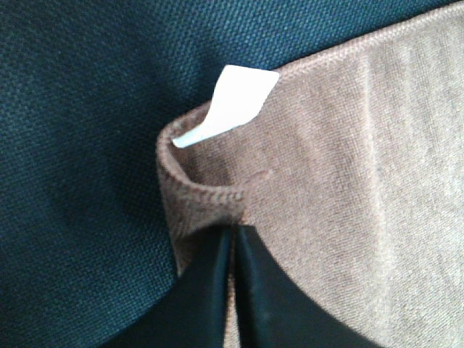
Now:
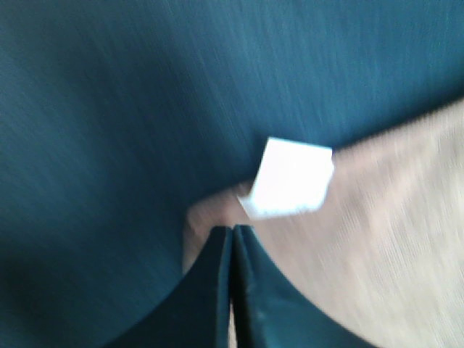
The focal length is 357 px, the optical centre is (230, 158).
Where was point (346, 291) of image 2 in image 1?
[301, 203]
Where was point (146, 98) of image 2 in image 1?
out of view
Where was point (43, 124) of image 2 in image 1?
out of view
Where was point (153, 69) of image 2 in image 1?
out of view
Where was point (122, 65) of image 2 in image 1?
out of view
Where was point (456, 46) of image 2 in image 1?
out of view
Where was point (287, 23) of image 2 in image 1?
out of view
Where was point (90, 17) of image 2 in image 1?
out of view
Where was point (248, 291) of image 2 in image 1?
on the gripper
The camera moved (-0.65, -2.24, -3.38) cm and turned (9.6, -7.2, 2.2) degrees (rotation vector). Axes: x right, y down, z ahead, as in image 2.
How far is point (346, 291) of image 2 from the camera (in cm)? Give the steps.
Same point in image 1: (301, 203)
Lens distortion: small
Corrected for the turn = (301, 203) rotated by (-9.6, 7.2, -2.2) degrees = (356, 265)
Parallax in y = 265 − 291 = -26 px
Pixels from centre = 265 − 158 = 107 px
Depth = (focal length × move down − pixels from centre × move ahead) / parallax = (357 × (-2.24) − 107 × (-3.38)) / (-26) = (-799.68 − (-361.66)) / (-26) = -438.02 / (-26) = 16.8 cm
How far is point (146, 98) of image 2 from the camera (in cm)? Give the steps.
Same point in image 1: out of view, so can't triangulate
Estimated depth ≈ 15.7 cm
